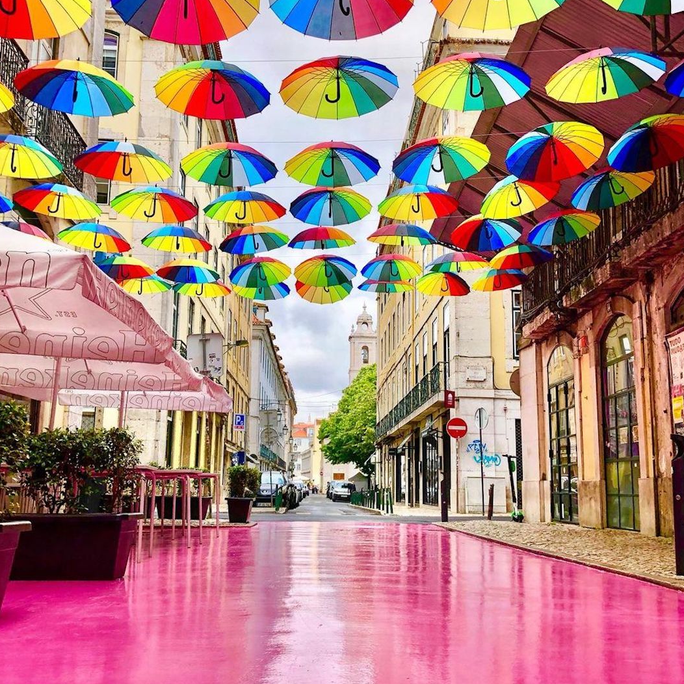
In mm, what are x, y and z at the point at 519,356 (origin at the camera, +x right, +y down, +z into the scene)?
(5030, 412, 23153)

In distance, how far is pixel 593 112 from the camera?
15.3m

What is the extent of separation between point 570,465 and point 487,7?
13278mm

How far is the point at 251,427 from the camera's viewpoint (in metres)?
65.8

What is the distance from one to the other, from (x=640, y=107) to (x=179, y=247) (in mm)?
8547

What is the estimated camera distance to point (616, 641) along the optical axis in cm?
483

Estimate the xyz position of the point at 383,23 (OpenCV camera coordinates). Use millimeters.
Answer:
(404, -3076, 7781)

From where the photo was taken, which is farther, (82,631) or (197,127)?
(197,127)

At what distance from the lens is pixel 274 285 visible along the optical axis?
15.6 metres

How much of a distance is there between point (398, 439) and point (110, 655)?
47.5 m

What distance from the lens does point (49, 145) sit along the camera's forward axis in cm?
1561

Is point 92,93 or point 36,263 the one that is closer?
point 36,263

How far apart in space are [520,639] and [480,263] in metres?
11.3

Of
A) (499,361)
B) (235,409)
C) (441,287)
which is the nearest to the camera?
(441,287)

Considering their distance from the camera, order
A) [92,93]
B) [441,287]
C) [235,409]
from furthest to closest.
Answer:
[235,409] > [441,287] > [92,93]

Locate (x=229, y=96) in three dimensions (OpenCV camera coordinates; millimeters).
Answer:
(-1346, -2929, 9623)

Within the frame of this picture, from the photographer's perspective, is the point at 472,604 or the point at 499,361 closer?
the point at 472,604

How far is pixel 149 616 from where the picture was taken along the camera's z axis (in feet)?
17.3

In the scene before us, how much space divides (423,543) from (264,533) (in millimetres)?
3307

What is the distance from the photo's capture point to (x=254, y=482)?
1806cm

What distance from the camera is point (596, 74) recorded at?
8.96m

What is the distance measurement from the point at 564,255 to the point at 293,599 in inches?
548

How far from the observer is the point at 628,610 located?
611cm
